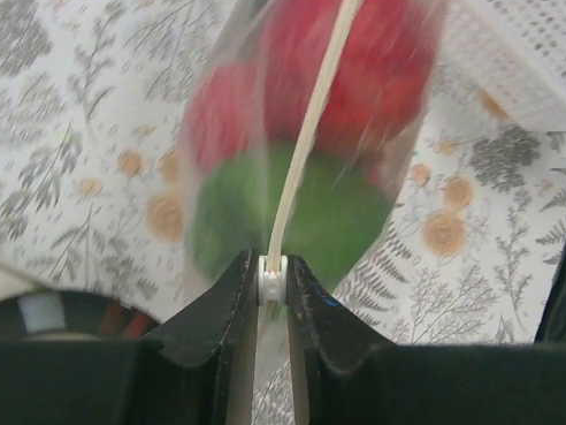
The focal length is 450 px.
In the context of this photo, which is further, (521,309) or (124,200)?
(521,309)

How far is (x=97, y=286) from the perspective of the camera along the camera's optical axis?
35.0 centimetres

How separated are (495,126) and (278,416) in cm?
32.5

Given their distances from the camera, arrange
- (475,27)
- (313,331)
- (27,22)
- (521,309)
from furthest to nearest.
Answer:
1. (521,309)
2. (27,22)
3. (475,27)
4. (313,331)

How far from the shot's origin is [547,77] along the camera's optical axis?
322 mm

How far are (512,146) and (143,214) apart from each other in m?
0.342

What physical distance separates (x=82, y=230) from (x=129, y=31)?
17.4 centimetres

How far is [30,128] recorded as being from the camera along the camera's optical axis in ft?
1.175

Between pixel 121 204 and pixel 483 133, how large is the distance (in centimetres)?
33.2

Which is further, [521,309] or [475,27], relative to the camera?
[521,309]

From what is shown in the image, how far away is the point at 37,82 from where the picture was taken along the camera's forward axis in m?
0.364

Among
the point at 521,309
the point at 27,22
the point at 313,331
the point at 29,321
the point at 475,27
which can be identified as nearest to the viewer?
the point at 313,331

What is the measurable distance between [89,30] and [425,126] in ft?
1.007

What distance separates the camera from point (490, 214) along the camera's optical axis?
1.355ft

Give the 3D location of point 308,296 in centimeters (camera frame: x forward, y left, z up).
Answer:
(10.4, -0.6, -1.9)

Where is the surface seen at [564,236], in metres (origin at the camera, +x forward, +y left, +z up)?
(0.422, -0.263, -0.023)

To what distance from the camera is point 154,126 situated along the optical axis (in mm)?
375

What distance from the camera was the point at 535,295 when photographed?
1.343 feet

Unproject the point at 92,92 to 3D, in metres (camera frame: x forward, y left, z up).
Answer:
(0.370, 0.158, 0.099)

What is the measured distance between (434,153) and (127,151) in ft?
0.885

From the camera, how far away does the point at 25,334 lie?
12.41 inches

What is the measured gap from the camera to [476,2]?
0.327 m

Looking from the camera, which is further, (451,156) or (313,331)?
(451,156)
